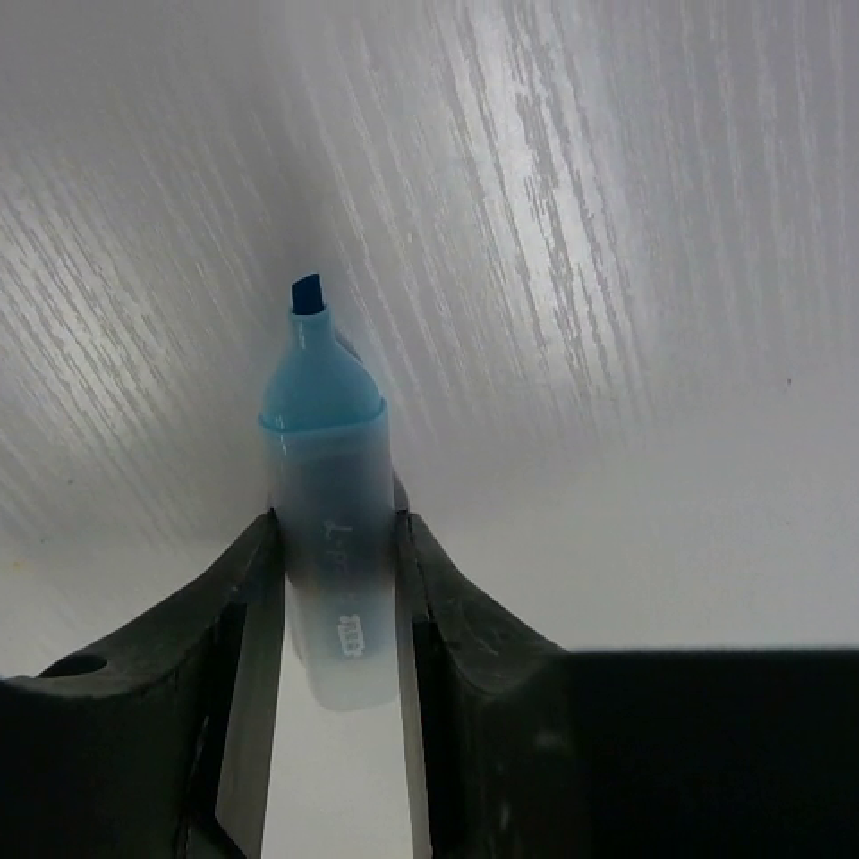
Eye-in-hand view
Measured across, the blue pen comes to 1 in.
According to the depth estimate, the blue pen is 5 in from the camera.
